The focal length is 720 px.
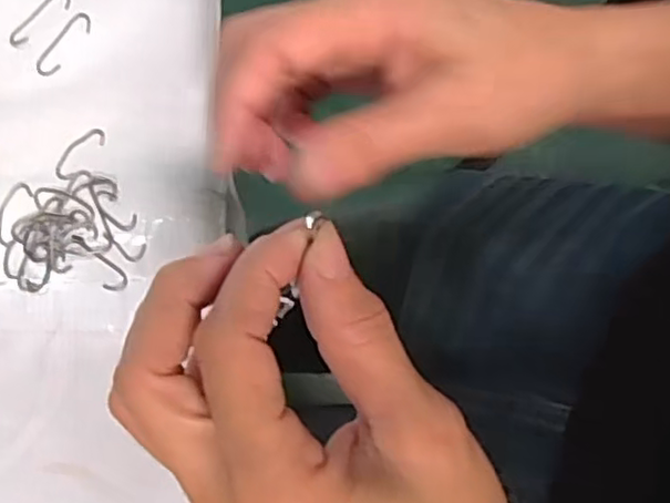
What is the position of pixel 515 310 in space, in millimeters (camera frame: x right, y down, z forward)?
(93, 32, 406)

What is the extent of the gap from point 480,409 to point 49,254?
0.23 meters

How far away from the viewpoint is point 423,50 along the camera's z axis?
8.92 inches

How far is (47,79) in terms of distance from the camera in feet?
1.18

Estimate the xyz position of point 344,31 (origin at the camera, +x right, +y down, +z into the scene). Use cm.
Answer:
(0.2, -6.6, 22.2)

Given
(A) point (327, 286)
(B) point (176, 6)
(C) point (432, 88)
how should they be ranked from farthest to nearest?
(B) point (176, 6)
(C) point (432, 88)
(A) point (327, 286)

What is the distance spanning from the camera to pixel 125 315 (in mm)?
338

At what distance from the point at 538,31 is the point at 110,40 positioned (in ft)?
0.75

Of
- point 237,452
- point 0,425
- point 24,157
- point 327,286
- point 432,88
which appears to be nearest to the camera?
point 237,452

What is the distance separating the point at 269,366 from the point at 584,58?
149 mm

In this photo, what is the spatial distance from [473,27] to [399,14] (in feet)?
0.07

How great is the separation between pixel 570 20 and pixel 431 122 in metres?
0.06

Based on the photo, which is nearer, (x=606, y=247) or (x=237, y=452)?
(x=237, y=452)

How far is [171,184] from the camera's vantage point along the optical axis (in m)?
0.36

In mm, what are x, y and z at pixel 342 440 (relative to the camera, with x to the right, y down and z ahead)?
(1, 47, 183)

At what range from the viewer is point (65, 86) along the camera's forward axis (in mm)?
361

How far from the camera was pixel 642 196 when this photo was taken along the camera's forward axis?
1.448ft

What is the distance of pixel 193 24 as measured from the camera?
38.9 centimetres

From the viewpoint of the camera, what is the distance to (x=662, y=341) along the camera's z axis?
1.195 ft

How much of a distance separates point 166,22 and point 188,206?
0.344 ft

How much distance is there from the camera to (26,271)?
0.33 metres

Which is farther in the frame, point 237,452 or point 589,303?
point 589,303

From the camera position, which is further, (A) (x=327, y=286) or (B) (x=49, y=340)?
(B) (x=49, y=340)
